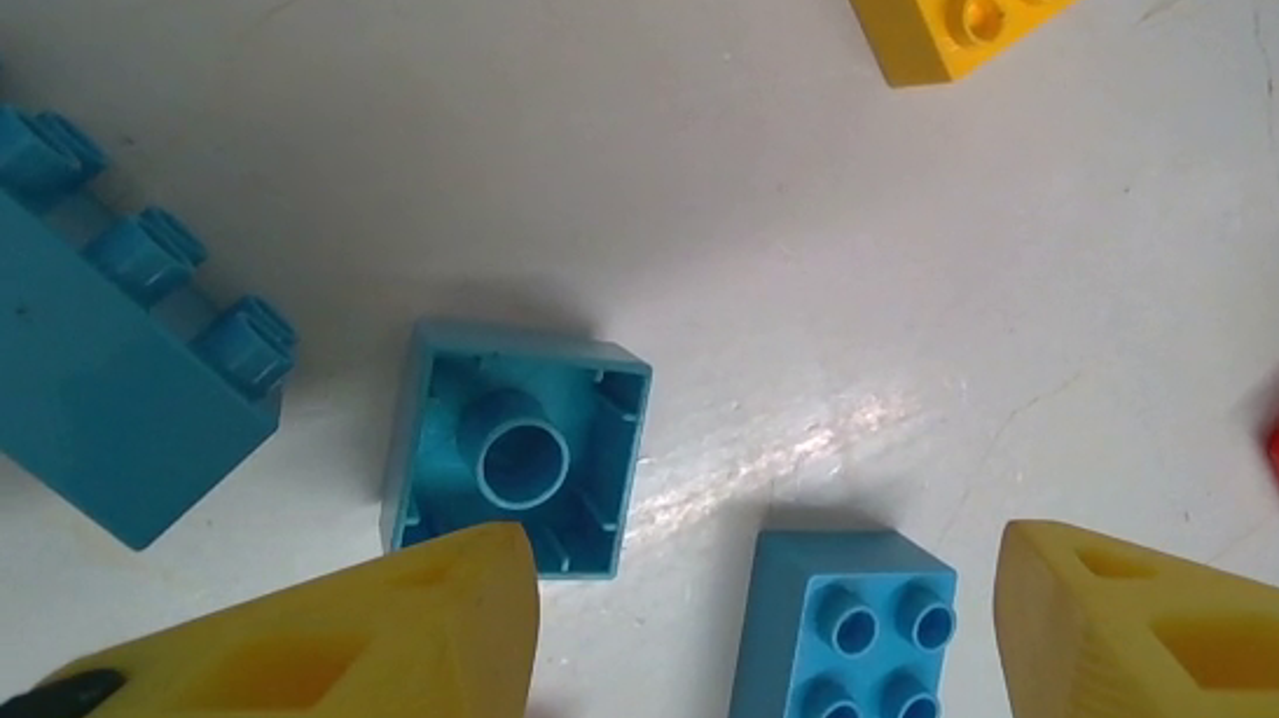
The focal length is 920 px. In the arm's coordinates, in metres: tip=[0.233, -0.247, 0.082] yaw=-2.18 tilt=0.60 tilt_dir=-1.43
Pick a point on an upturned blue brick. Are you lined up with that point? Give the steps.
Upturned blue brick: pixel (513, 450)
Going straight down, the gripper lands at: (627, 457)
Offset right in the picture ≈ -0.016 m
Offset up in the picture ≈ 0.002 m
Picture right, in the arm's axes = (cos(yaw), sin(yaw)) = (cos(-2.18), sin(-2.18)) = (-0.572, -0.820)
Picture up, in the arm's axes = (-sin(yaw), cos(yaw)) = (0.820, -0.572)
Move = offset right × picture right + offset up × picture up = -0.016 × (-0.572, -0.820) + 0.002 × (0.820, -0.572) = (0.011, 0.012) m
Target = tip + move = (0.233, -0.247) + (0.011, 0.012) = (0.244, -0.235) m
Length of the move = √(0.011² + 0.012²) = 0.016 m
Lined up (within 0.02 m)? 0.016 < 0.02, so yes
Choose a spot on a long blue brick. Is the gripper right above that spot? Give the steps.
Long blue brick: pixel (120, 344)
Going straight down, the gripper lands at: (627, 457)
Offset right in the picture ≈ -0.060 m
Offset up in the picture ≈ 0.023 m
Picture right, in the arm's axes = (cos(yaw), sin(yaw)) = (cos(-2.18), sin(-2.18)) = (-0.572, -0.820)
Picture up, in the arm's axes = (-sin(yaw), cos(yaw)) = (0.820, -0.572)
Move = offset right × picture right + offset up × picture up = -0.060 × (-0.572, -0.820) + 0.023 × (0.820, -0.572) = (0.053, 0.036) m
Target = tip + move = (0.233, -0.247) + (0.053, 0.036) = (0.286, -0.211) m
Length of the move = √(0.053² + 0.036²) = 0.064 m
Lined up (within 0.02 m)? 0.064 ≥ 0.02, so no
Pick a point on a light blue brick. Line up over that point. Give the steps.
Light blue brick: pixel (838, 663)
Going straight down, the gripper lands at: (627, 457)
Offset right in the picture ≈ 0.038 m
Offset up in the picture ≈ -0.042 m
Picture right, in the arm's axes = (cos(yaw), sin(yaw)) = (cos(-2.18), sin(-2.18)) = (-0.572, -0.820)
Picture up, in the arm's axes = (-sin(yaw), cos(yaw)) = (0.820, -0.572)
Move = offset right × picture right + offset up × picture up = 0.038 × (-0.572, -0.820) + (-0.042) × (0.820, -0.572) = (-0.056, -0.007) m
Target = tip + move = (0.233, -0.247) + (-0.056, -0.007) = (0.177, -0.254) m
Length of the move = √((-0.056)² + (-0.007)²) = 0.056 m
Lined up before the move (within 0.02 m)? 0.056 ≥ 0.02, so no
